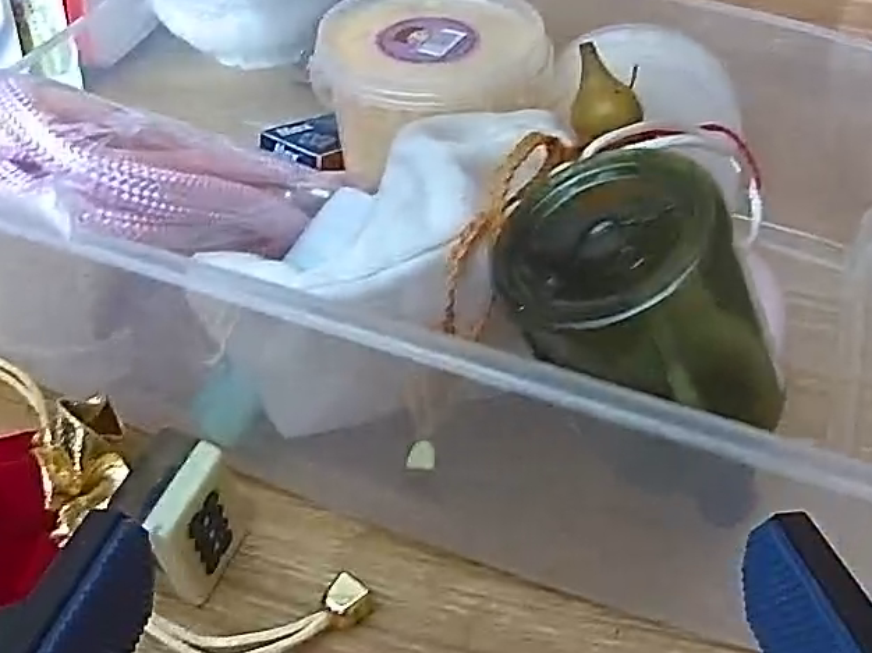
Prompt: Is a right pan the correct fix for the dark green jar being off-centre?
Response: yes

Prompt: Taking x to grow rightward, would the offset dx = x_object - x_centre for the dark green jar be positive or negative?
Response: positive

